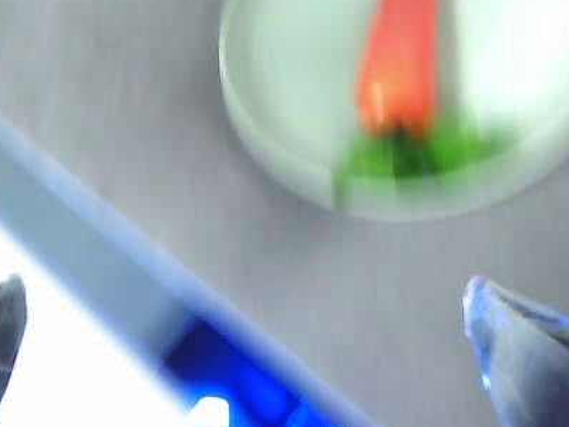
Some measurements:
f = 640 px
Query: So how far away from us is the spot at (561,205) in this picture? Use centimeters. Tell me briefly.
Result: Roughly 30.6 centimeters.
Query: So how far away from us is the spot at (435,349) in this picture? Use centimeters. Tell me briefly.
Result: Roughly 30.9 centimeters.
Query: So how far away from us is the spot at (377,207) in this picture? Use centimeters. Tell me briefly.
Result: Roughly 33.0 centimeters.
